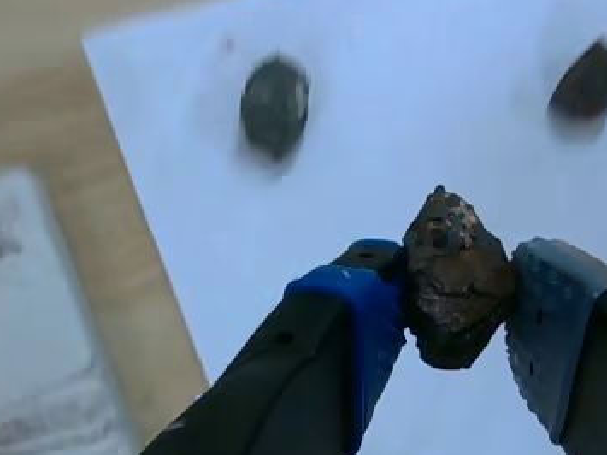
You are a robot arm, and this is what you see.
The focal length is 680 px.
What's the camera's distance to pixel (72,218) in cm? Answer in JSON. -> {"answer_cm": 20.3}
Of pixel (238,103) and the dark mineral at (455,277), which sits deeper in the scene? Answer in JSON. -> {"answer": "pixel (238,103)"}
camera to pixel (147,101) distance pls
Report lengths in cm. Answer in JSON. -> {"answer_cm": 21.3}
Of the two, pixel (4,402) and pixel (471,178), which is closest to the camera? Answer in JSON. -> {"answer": "pixel (4,402)"}
